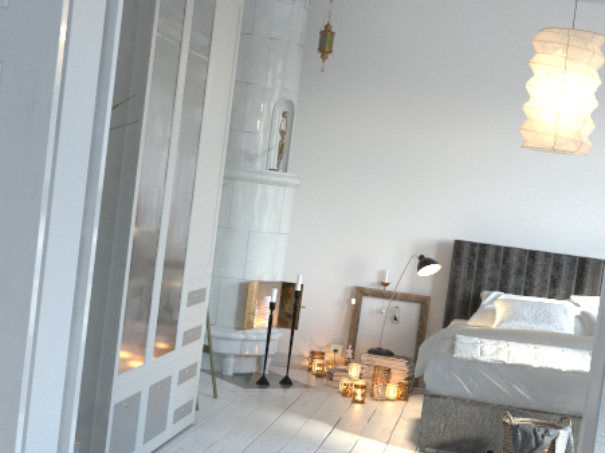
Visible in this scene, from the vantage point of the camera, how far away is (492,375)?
235 inches

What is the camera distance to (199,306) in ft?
19.4

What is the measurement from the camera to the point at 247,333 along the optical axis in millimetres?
7680

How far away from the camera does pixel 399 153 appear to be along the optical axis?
27.0 ft

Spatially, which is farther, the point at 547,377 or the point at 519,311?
the point at 519,311

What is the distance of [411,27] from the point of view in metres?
8.19

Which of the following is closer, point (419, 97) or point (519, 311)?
point (519, 311)

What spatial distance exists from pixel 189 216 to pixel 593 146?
3.72 metres

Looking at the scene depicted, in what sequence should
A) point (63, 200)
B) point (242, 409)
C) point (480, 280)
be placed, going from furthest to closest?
1. point (480, 280)
2. point (242, 409)
3. point (63, 200)

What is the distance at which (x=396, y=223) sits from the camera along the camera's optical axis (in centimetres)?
823

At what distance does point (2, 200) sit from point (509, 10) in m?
5.94

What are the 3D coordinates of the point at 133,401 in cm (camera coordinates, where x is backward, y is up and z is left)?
(-500, -73, 70)

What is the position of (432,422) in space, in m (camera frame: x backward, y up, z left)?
(-6.02, -1.01, -0.67)

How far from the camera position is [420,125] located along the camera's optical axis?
8.19 metres

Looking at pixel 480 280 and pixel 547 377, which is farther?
pixel 480 280

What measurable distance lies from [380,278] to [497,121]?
134cm

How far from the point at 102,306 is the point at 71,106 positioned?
1.97 m

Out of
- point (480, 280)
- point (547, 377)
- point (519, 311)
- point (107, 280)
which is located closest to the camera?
point (107, 280)

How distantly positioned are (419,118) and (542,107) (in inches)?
119

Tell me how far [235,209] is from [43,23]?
16.3 ft

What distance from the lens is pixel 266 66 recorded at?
766 cm

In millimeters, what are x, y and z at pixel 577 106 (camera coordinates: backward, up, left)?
(-5183, 527, -1207)

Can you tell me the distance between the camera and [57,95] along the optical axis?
106 inches
